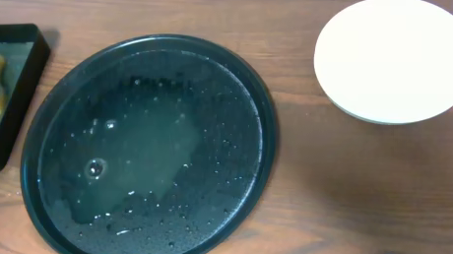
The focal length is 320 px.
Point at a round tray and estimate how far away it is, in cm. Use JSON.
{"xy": [149, 147], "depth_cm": 44.8}
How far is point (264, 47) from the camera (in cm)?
47.5
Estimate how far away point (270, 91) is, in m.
0.45
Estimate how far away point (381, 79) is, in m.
0.41
